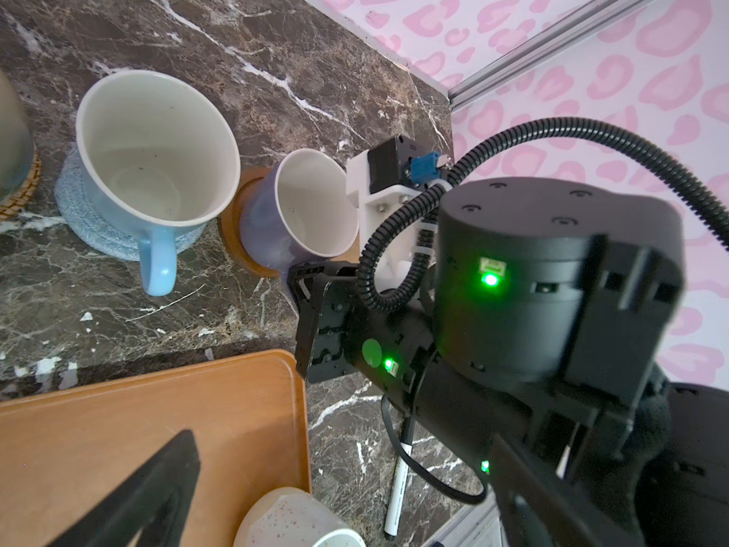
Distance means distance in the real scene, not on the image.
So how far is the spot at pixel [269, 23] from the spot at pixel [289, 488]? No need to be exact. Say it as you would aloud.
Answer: Forty-seven centimetres.
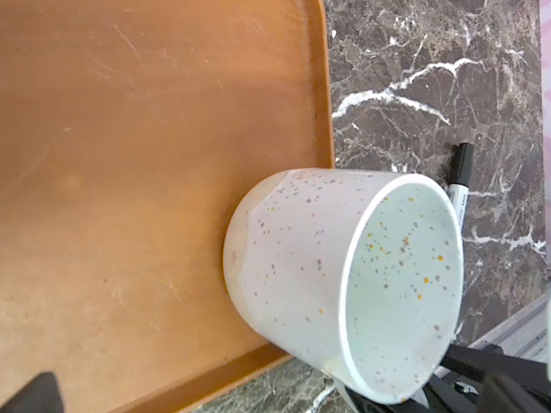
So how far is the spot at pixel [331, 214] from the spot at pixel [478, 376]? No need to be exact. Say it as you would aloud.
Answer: Ten centimetres.
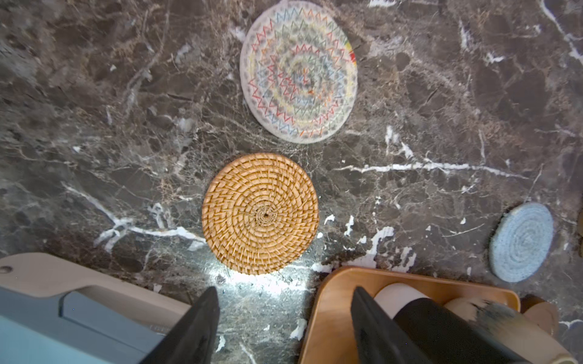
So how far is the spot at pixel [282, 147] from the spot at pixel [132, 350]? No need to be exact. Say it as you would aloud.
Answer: Seventeen centimetres.
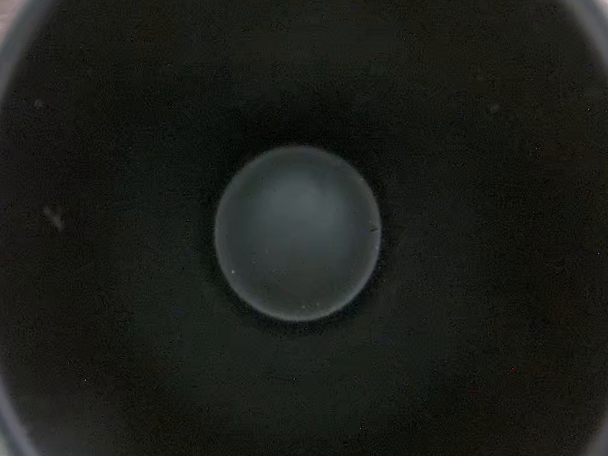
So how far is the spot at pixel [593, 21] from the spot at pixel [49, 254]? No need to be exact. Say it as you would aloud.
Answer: Eight centimetres.
